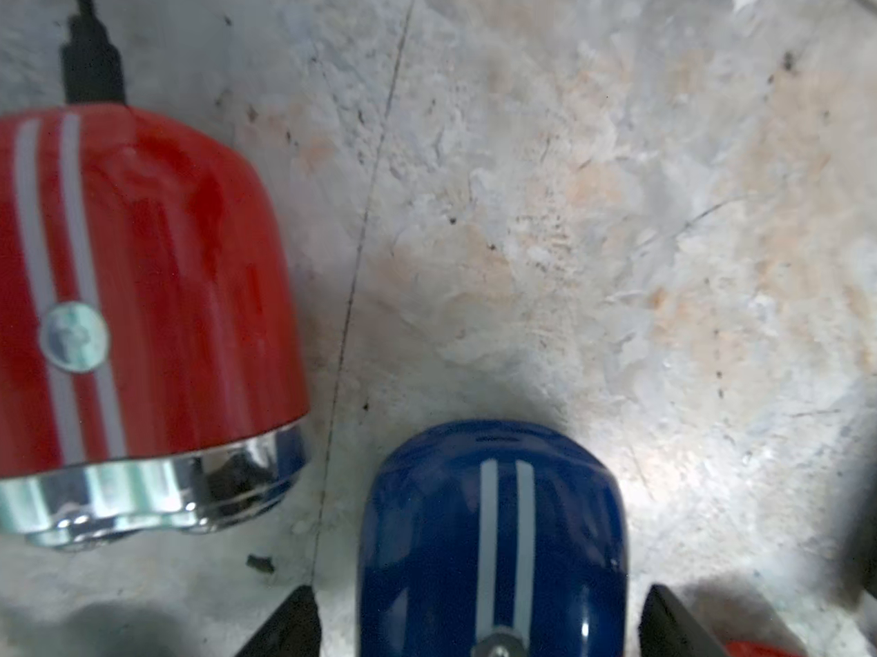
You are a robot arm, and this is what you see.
Along where the gripper points, the separation between its tips and the red shaver near <113, 319> is 6 mm.
Measured against the claw, the red shaver near <113, 319> lies left.
The side offset from the fingertips to the blue shaver near <492, 561> works out to 2 mm to the right.
